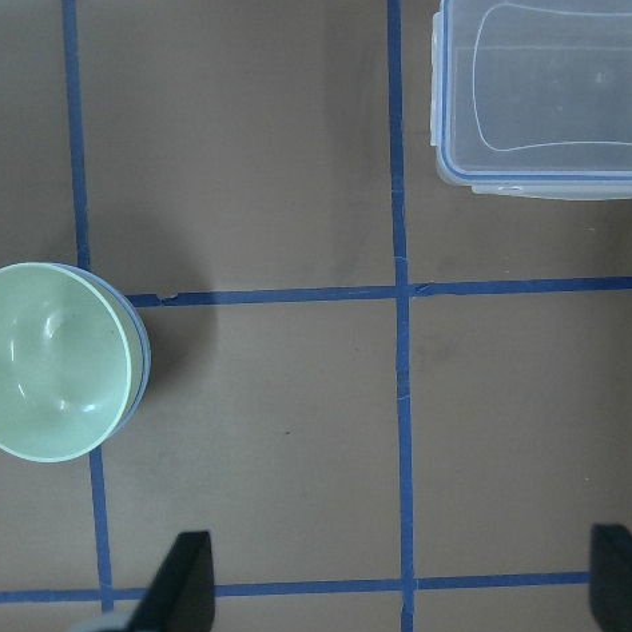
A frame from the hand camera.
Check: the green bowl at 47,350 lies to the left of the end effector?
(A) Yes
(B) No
A
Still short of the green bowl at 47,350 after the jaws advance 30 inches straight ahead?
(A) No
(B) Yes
A
